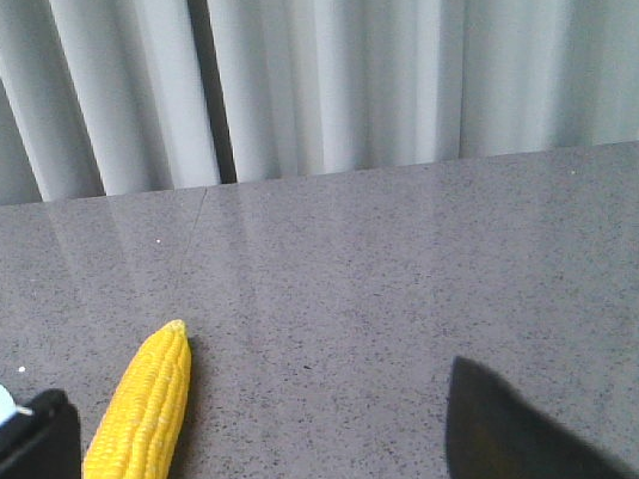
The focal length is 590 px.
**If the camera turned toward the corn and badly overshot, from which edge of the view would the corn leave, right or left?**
Right

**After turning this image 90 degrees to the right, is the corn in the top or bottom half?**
Top

